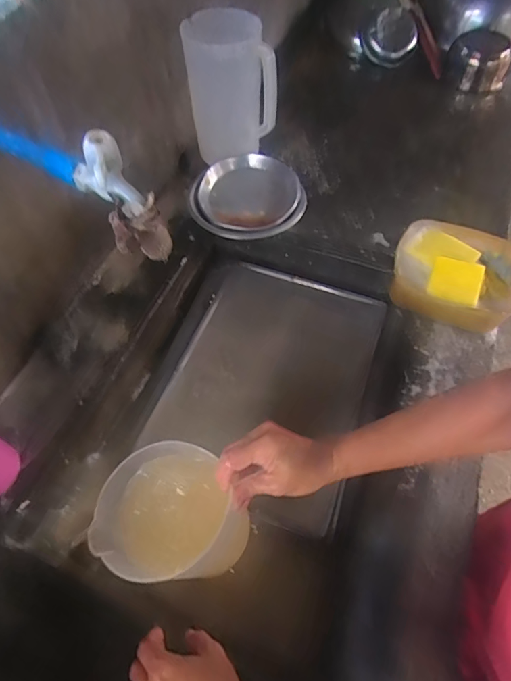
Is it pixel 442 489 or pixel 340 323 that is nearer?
pixel 442 489

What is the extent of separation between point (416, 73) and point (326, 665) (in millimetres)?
1311

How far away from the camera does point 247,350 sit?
0.770m

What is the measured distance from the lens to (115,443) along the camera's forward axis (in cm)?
69.7

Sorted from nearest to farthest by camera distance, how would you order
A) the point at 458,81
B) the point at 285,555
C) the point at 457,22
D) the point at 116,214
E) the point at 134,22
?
1. the point at 116,214
2. the point at 285,555
3. the point at 134,22
4. the point at 458,81
5. the point at 457,22

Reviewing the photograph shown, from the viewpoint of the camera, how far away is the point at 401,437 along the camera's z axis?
1.305 feet

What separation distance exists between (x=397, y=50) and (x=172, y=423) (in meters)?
1.197

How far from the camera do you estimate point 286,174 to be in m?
0.858

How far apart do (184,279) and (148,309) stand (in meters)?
0.104

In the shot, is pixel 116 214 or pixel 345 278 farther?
pixel 345 278

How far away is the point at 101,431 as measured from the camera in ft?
2.219

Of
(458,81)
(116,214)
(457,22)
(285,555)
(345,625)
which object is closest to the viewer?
(116,214)

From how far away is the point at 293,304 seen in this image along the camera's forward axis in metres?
0.833

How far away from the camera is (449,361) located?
2.137ft

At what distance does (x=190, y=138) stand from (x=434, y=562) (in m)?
0.886

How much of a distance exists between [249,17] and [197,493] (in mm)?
825

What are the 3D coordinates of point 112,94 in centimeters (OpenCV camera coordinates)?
(-23.2, -40.0, 65.7)

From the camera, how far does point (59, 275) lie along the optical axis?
0.679m

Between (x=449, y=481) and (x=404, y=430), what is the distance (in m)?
0.229

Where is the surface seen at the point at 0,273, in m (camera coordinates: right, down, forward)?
(-0.361, -0.095, 0.582)

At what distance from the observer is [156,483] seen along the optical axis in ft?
1.408

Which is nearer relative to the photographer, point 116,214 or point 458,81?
point 116,214

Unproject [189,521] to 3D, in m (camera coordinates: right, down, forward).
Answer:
(-0.065, 0.177, 0.410)
